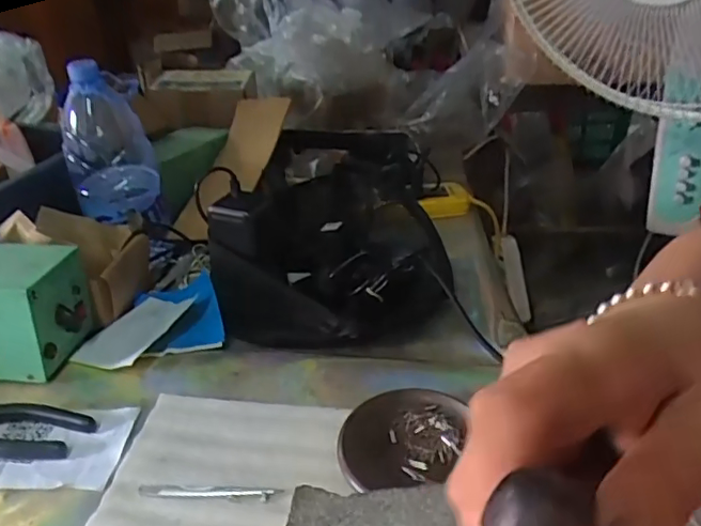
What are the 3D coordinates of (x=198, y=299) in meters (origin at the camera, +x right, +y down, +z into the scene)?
(-0.170, 0.041, 0.656)

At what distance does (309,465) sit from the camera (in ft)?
1.476

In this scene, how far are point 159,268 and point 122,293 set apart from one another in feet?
0.428

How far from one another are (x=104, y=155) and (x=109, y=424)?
34.0cm

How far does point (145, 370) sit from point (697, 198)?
0.704m

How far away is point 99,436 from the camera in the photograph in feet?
1.598

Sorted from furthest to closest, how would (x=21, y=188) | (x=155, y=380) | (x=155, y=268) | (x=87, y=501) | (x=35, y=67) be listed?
(x=35, y=67), (x=155, y=268), (x=21, y=188), (x=155, y=380), (x=87, y=501)

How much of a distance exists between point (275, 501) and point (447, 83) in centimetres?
69.0

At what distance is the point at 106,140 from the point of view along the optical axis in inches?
26.96

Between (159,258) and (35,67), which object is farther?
(35,67)

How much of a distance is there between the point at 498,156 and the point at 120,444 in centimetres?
79.6

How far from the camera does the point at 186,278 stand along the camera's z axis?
71.1cm

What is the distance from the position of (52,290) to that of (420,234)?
44.3cm

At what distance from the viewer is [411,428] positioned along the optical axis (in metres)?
0.474

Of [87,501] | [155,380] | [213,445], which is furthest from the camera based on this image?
[155,380]

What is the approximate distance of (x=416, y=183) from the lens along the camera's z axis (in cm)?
84.5

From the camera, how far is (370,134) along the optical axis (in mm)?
905

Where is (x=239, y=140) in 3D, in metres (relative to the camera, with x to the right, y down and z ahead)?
(-0.174, -0.193, 0.929)

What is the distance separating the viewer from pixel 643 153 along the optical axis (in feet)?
5.311

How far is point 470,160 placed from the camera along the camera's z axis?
1032mm

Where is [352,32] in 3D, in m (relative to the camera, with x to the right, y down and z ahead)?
(0.002, -0.399, 1.035)

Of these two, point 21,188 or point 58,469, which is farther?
point 21,188

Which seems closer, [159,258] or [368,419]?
[368,419]
